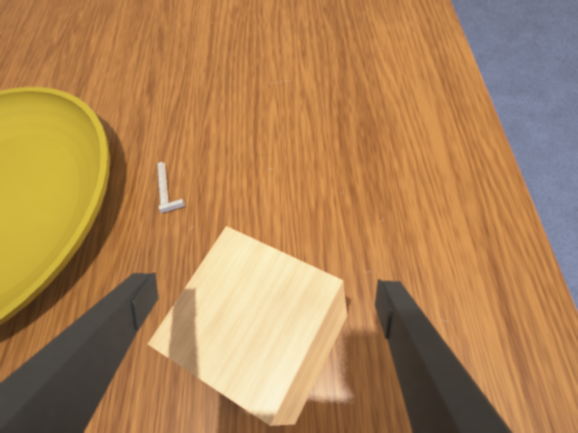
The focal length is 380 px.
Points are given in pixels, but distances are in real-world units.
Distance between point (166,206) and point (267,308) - 0.135 m
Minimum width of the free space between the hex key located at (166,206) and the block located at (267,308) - 0.072 m
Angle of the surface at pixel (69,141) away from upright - 70°
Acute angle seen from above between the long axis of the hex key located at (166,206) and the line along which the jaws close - 74°
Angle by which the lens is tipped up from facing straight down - 30°
